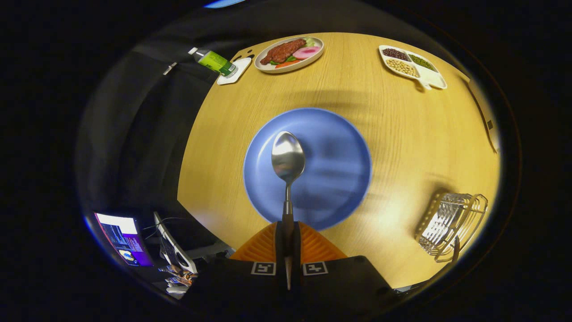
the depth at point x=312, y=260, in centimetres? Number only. 7.5
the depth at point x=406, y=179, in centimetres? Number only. 16.2
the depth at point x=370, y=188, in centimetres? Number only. 18.6
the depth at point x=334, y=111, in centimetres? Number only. 22.4
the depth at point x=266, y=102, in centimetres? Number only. 29.2
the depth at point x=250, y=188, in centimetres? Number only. 24.3
